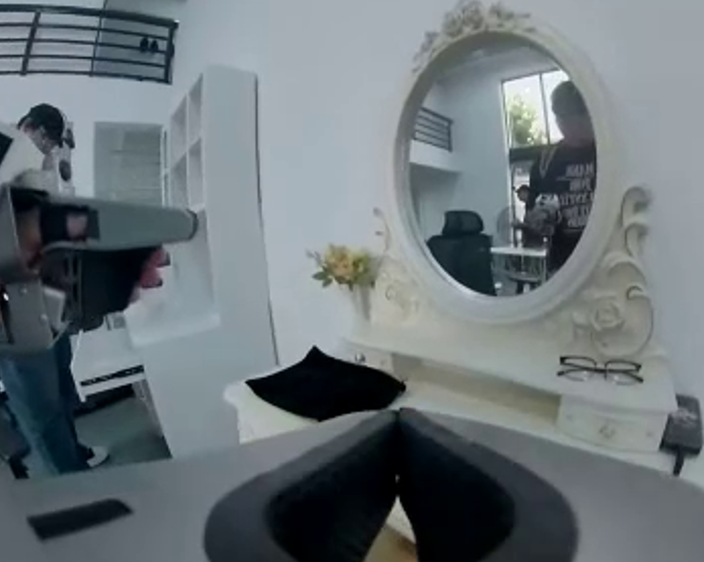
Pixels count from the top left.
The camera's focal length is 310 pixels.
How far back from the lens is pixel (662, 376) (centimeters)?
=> 33.7 centimeters.
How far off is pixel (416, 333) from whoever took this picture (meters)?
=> 0.747 meters.
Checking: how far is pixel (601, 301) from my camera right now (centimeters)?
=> 42.7 centimeters.
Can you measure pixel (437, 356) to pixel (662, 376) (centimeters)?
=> 42.0 centimeters.
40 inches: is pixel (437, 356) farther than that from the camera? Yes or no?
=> No.
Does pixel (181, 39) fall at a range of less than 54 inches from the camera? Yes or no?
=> No.
